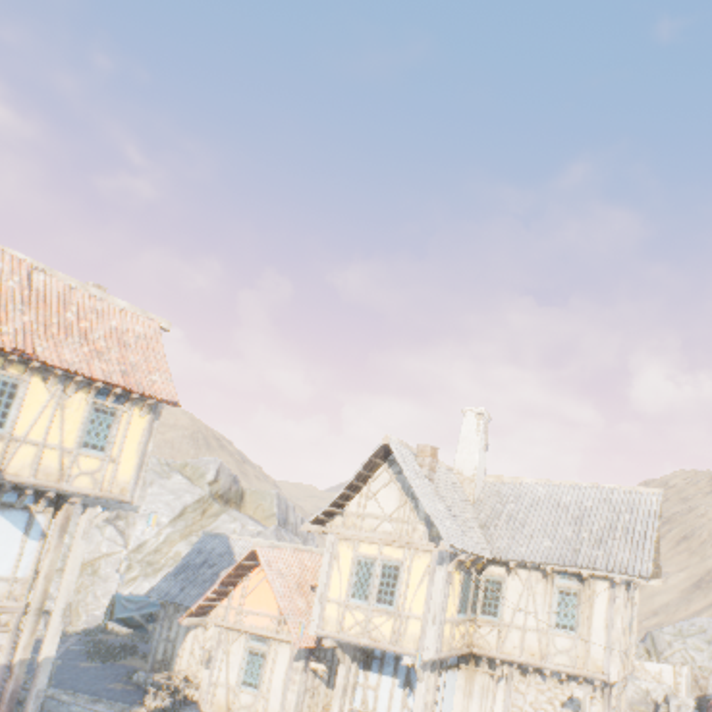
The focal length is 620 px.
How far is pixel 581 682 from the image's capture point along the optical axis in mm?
16951

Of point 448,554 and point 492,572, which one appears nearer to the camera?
point 448,554

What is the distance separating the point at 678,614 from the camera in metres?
69.8

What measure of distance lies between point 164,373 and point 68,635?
22897 millimetres

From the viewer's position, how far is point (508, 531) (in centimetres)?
1985

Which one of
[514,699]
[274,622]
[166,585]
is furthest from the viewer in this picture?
[166,585]

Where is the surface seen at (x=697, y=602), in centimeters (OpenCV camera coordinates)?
(4357, 3162, 7072)

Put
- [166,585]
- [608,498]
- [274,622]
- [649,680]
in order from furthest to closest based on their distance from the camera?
1. [649,680]
2. [166,585]
3. [274,622]
4. [608,498]

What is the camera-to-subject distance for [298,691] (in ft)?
66.1

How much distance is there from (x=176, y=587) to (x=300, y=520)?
3780cm

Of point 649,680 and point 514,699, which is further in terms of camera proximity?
point 649,680

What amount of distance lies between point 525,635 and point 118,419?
13.6 metres

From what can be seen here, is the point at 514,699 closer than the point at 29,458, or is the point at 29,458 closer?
the point at 29,458

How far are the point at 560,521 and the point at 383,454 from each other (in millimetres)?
6467

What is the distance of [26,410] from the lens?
16705 mm

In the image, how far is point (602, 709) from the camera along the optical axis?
16586mm

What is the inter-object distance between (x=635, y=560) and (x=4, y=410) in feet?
57.0

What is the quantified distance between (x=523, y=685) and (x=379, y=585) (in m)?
5.75

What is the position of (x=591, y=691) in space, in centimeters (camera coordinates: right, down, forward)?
(698, 998, 1668)

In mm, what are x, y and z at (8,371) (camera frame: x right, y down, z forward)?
(-8232, 505, 16525)

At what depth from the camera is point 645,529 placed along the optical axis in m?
18.1

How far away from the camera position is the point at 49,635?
55.6ft

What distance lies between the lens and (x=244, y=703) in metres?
20.9
